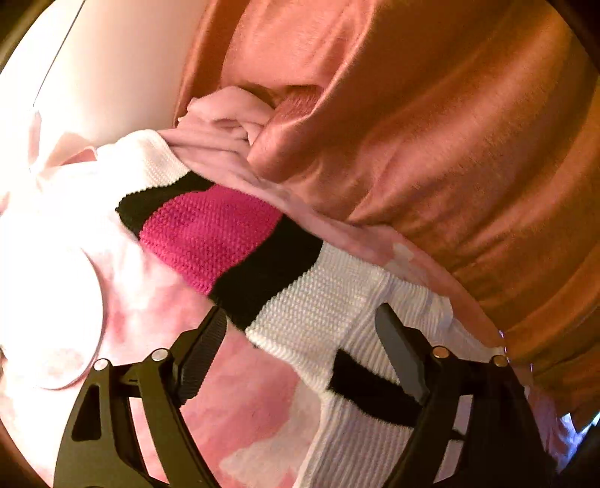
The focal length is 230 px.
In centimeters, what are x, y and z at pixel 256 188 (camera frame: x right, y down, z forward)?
(-5.2, -7.3, 28.1)

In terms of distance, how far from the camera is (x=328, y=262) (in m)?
0.260

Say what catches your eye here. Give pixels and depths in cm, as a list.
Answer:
- pink blotched cover [243,405]: 13.4 cm
- copper-coloured satin cloth [431,131]: 20.8 cm
- crumpled pink fabric [221,128]: 28.4 cm
- knitted sweater [318,308]: 21.8 cm

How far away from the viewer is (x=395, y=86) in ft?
0.613

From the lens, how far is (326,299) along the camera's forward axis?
229mm

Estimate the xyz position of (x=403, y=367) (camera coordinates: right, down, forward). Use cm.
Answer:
(4.2, 4.8, 7.6)

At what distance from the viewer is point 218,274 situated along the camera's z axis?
192mm

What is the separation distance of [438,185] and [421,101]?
0.101 metres

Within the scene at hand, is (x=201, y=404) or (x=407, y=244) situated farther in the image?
(x=407, y=244)

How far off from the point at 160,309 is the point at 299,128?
0.676 ft

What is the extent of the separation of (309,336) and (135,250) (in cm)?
17.7

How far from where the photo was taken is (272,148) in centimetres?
24.7

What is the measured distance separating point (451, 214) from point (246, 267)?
255 mm

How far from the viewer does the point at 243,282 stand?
199mm

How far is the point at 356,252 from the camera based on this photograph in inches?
11.60

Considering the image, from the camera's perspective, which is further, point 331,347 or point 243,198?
point 243,198

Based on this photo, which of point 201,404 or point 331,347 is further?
point 331,347

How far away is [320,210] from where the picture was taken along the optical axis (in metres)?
0.304
